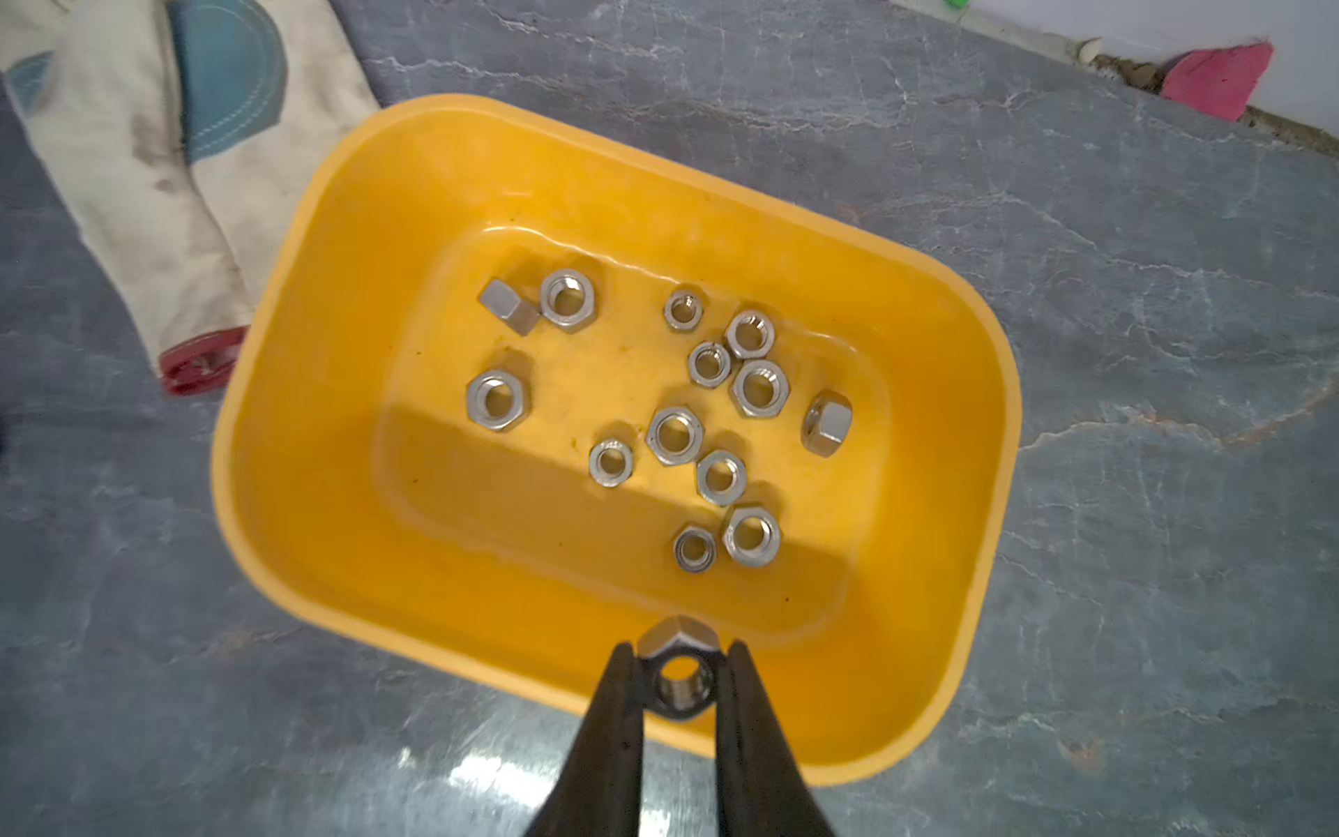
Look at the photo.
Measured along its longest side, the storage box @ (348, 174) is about 0.25 meters.
